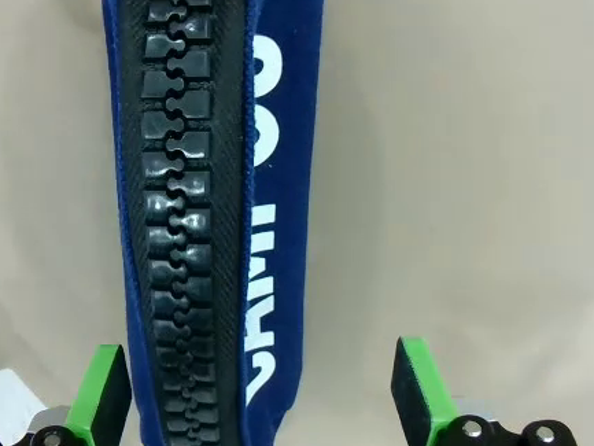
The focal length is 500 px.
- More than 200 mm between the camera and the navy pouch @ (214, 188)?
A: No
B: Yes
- A
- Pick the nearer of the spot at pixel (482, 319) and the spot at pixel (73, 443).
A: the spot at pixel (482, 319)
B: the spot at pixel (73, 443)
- B
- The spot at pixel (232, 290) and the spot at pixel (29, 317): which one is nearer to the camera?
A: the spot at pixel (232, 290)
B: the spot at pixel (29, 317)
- A
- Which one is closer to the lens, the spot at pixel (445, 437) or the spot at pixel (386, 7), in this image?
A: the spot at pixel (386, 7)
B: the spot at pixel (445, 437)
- B
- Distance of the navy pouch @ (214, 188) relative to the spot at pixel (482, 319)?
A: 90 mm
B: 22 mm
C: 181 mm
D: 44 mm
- C
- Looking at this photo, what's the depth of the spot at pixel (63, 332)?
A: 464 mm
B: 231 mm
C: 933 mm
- B
